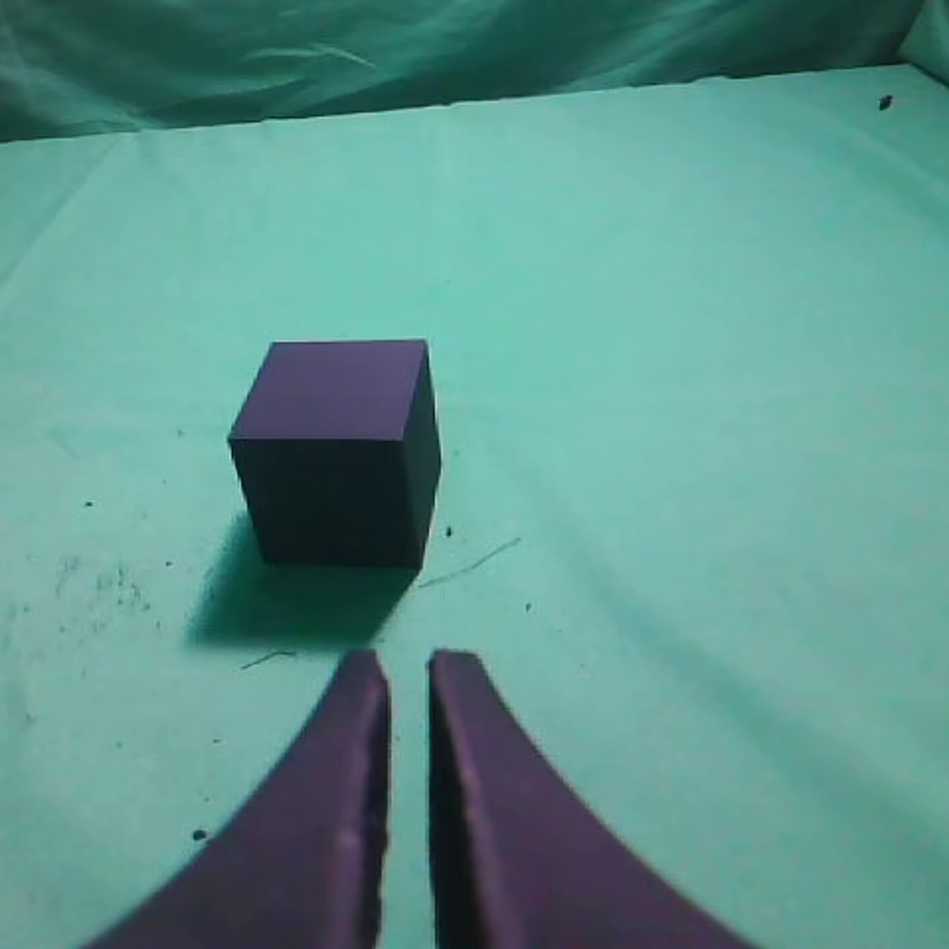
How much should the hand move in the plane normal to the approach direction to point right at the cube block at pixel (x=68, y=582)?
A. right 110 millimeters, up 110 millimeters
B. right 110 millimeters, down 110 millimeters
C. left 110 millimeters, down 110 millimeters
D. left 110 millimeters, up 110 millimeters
C. left 110 millimeters, down 110 millimeters

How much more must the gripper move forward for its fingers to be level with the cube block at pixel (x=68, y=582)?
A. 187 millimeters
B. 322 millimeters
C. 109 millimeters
A. 187 millimeters

